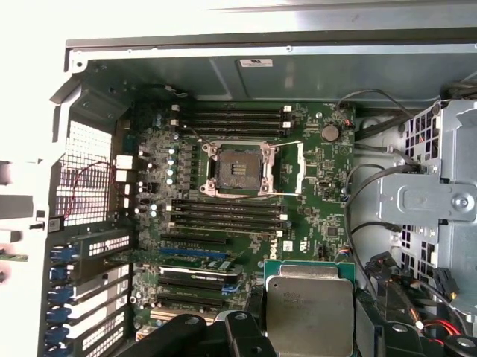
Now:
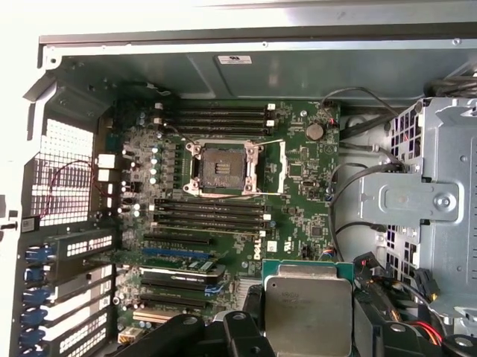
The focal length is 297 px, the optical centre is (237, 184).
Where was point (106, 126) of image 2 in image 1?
[123, 128]
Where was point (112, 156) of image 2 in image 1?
[130, 157]
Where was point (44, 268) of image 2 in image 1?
[67, 267]
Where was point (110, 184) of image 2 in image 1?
[127, 184]
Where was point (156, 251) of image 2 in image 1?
[173, 251]
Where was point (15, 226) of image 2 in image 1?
[42, 226]
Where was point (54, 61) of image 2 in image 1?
[80, 65]
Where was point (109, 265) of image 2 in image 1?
[126, 265]
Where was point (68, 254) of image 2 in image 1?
[90, 254]
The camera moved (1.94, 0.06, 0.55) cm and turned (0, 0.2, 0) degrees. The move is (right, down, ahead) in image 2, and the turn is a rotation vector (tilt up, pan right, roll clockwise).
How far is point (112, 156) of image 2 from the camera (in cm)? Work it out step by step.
In image 1: (130, 157)
Lens distortion: small
With the camera's turn undone = (130, 157) rotated by (0, -0.2, 0) degrees = (129, 157)
Shift in x = 129 - 112 = 17 px
Pixels from centre = 129 - 237 = -108 px
Depth = (focal length · move right - pixels from centre · move ahead) / shift = (297 · 1.94 - (-108) · 0.55) / 17 = (576.18 - (-59.4)) / 17 = 635.58 / 17 = 37.4 cm
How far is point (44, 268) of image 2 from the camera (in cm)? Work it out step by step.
In image 1: (67, 267)
Lens distortion: small
With the camera's turn undone = (67, 267) rotated by (0, -0.2, 0) degrees = (66, 267)
Shift in x = 66 - 44 = 22 px
Pixels from centre = 66 - 237 = -171 px
Depth = (focal length · move right - pixels from centre · move ahead) / shift = (297 · 1.94 - (-171) · 0.55) / 22 = (576.18 - (-94.05)) / 22 = 670.23 / 22 = 30.5 cm
